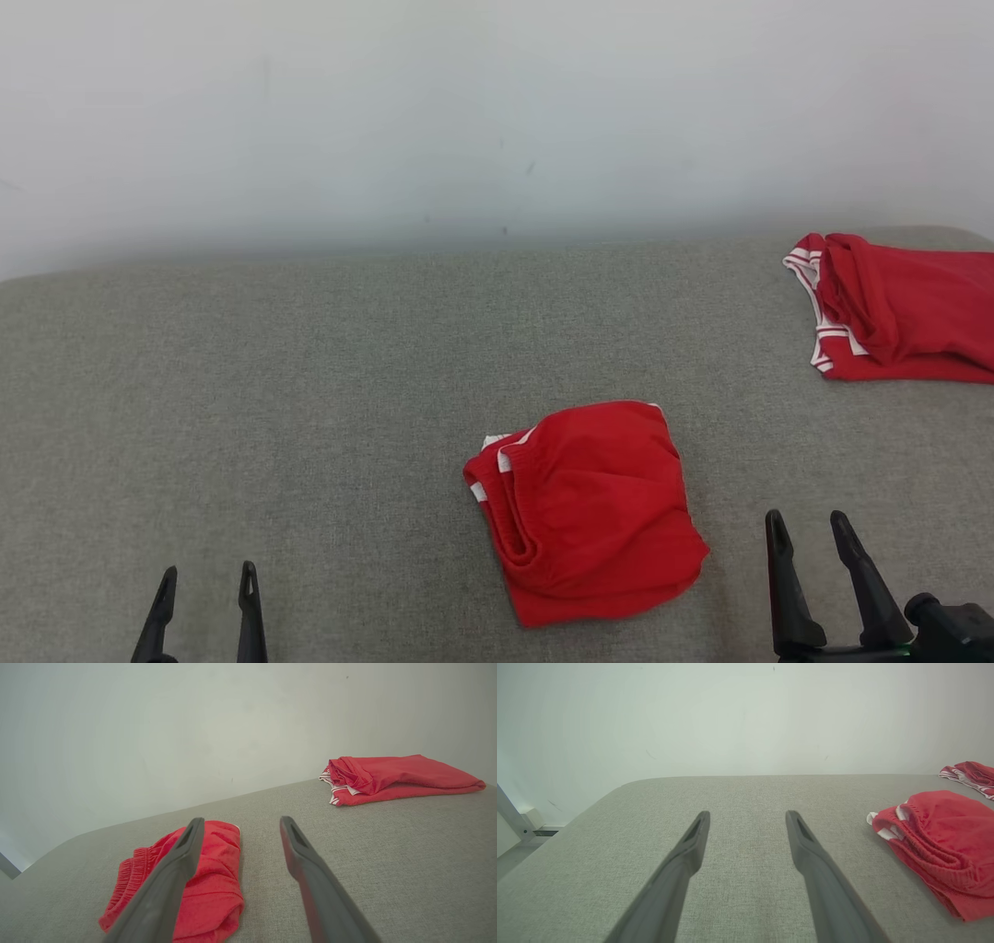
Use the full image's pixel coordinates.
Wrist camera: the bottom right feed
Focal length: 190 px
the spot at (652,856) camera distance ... 24.6 cm
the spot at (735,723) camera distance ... 58.5 cm
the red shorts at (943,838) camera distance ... 21.3 cm
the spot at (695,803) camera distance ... 35.3 cm
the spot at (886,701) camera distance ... 54.1 cm
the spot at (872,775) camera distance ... 46.4 cm
